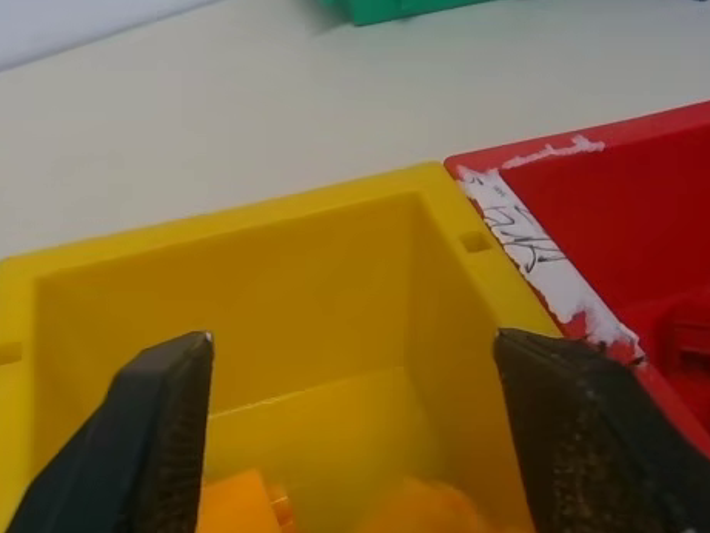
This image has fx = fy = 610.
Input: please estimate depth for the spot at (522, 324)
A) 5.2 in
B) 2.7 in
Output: A)
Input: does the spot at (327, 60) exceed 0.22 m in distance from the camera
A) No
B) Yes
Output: B)
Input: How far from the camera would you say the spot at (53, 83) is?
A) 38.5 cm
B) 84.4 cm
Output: A)
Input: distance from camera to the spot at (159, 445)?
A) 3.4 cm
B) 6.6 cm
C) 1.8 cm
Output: B)
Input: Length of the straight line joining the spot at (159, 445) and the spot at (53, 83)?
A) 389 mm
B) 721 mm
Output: A)
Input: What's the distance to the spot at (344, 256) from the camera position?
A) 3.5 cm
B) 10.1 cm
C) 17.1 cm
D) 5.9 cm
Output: C)
